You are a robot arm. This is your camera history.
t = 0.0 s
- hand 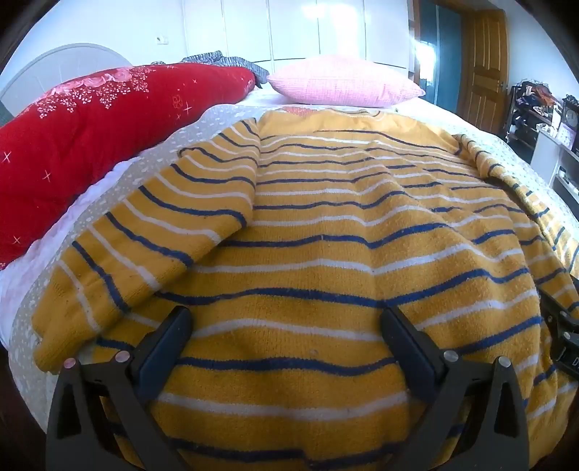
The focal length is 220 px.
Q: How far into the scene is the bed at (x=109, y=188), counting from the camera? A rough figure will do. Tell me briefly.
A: Around 242 millimetres.
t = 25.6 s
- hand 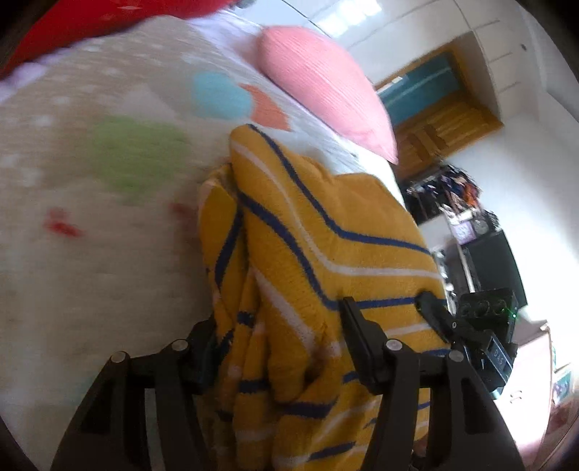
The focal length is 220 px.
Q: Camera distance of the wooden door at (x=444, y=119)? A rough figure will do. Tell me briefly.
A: 2097 millimetres.
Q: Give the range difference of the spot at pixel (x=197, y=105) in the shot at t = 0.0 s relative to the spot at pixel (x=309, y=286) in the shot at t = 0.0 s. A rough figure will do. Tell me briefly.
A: 334 millimetres behind.
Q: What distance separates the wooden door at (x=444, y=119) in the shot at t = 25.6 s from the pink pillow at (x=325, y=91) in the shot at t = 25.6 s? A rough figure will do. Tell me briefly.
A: The distance is about 3020 millimetres.
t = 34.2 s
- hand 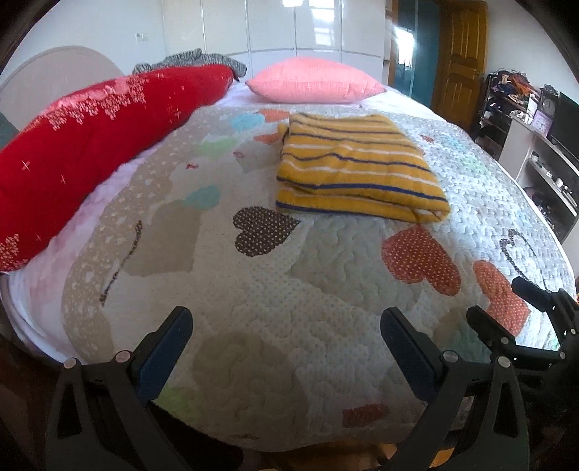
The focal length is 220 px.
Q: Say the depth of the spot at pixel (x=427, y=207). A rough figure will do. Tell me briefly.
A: I'd say 216 millimetres.
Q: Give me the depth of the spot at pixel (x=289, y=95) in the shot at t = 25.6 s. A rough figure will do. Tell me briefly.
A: Somewhere near 386 millimetres.
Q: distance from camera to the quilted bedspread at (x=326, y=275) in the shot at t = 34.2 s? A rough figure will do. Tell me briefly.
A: 189 millimetres from the camera.
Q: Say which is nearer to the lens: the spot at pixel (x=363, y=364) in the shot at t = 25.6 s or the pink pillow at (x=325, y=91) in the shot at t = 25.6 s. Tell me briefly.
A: Should be the spot at pixel (x=363, y=364) in the shot at t = 25.6 s.
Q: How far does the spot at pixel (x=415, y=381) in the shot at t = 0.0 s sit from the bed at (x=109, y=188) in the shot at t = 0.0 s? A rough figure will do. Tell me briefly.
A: approx 381 millimetres
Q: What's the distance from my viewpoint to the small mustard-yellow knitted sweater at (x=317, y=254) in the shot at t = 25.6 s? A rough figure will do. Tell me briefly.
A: About 111 millimetres.
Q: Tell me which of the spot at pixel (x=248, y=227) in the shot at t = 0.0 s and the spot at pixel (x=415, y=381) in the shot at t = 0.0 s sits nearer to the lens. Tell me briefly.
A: The spot at pixel (x=415, y=381) in the shot at t = 0.0 s.
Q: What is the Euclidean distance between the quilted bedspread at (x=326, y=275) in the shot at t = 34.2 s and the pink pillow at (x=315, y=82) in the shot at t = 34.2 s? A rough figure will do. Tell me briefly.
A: I get 606 millimetres.
